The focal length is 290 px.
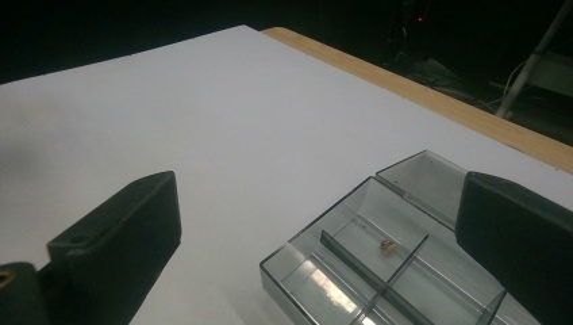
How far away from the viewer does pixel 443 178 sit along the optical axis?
0.304 metres

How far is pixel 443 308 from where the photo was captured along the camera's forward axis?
0.206 m

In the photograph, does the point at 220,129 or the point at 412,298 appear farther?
the point at 220,129

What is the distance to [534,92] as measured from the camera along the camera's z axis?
1449mm

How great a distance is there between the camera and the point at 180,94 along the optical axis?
1.404 ft

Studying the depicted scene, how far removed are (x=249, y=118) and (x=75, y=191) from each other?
0.677 ft

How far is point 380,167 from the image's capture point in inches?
12.52

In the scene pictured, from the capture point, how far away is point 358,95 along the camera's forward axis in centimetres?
42.8

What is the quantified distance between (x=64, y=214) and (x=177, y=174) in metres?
0.104

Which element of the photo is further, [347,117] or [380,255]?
[347,117]

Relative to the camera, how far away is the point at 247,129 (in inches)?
14.39

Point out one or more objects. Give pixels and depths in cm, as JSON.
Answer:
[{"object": "box", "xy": [379, 270], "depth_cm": 22.8}]

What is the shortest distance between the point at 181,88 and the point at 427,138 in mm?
349

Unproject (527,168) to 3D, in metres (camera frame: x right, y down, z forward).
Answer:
(0.264, 0.006, 0.317)

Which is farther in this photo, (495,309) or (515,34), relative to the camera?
(515,34)

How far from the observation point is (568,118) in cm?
130.5

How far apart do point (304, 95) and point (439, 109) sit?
19.7cm

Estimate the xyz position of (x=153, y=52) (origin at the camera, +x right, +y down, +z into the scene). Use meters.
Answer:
(-0.244, -0.205, 0.538)
